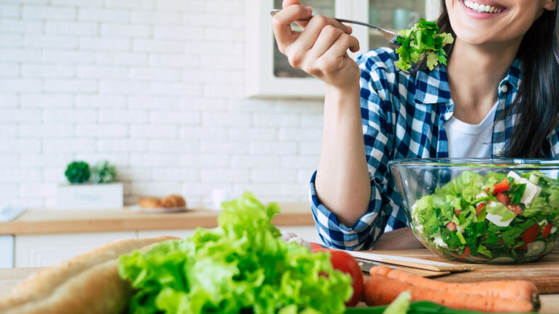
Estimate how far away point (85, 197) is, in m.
2.78
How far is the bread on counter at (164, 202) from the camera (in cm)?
264.8
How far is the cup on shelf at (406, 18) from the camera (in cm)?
302.1
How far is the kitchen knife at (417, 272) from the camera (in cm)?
91.1
